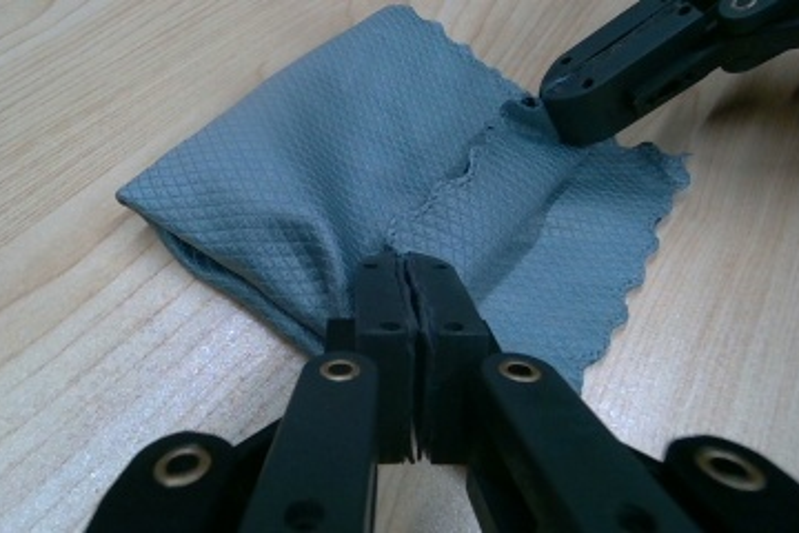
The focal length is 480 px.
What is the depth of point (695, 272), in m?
0.139
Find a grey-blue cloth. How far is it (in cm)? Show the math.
Location: (387, 149)
Edges: (234, 109), (615, 325)
Apparent size = √((615 − 234)² + (325 − 109)²) = 438 px
Actual size ≈ 11.4 cm
Distance from the camera = focal length × actual size ÷ apparent size = 480 × 11.4 ÷ 438 = 12.5 cm
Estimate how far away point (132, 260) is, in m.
0.130
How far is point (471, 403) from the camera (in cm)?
7.2
